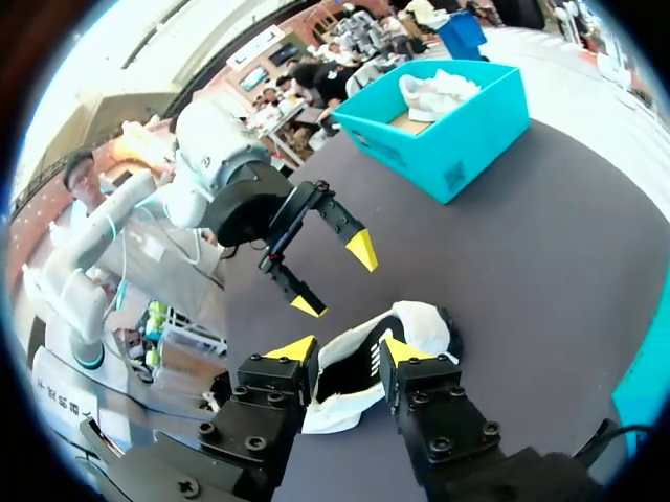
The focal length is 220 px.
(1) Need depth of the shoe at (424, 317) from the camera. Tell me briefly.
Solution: The distance between the lens and the shoe at (424, 317) is 0.187 m.
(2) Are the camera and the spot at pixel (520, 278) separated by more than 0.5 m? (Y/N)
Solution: N
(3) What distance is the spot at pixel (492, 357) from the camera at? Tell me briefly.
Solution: The spot at pixel (492, 357) lies at roughly 0.204 m from the camera.
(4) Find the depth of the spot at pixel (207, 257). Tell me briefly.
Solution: The camera is separated from the spot at pixel (207, 257) by 0.859 m.
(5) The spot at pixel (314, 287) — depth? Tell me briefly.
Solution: The spot at pixel (314, 287) has a depth from the camera of 0.432 m.
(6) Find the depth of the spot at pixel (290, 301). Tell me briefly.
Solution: Measured from the camera, the spot at pixel (290, 301) is 0.254 m away.
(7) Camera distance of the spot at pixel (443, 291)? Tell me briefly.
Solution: The spot at pixel (443, 291) has a depth from the camera of 0.283 m.
